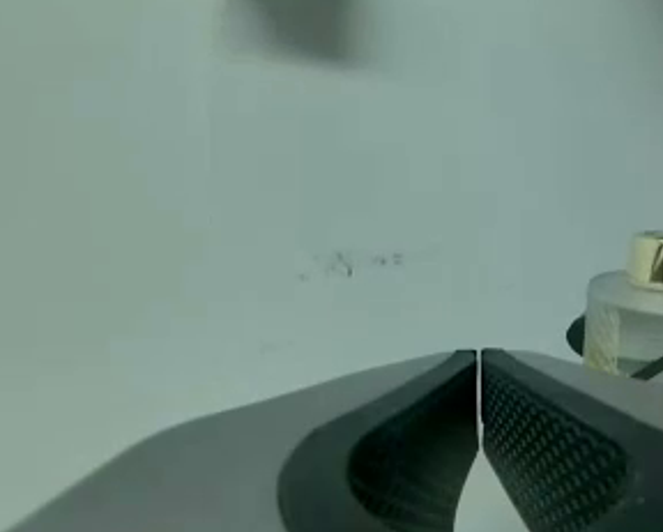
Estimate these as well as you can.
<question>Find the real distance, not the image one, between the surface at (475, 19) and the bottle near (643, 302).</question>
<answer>32.3 centimetres</answer>
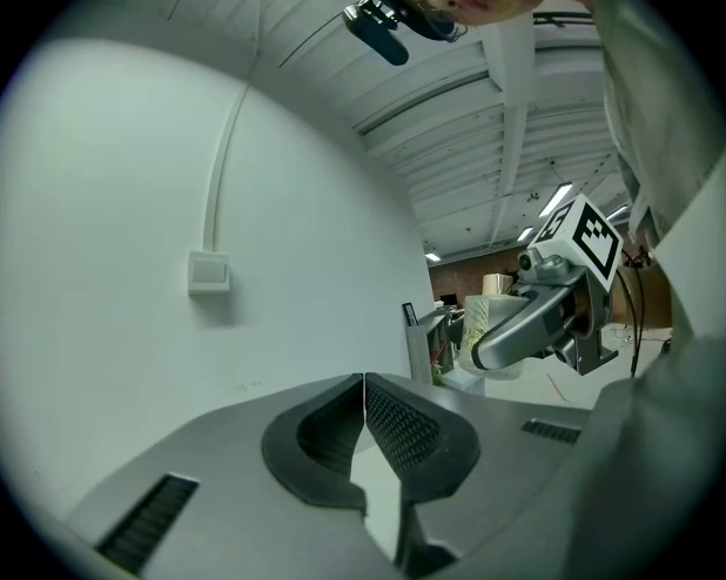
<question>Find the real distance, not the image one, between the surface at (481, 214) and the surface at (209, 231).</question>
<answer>370.1 centimetres</answer>
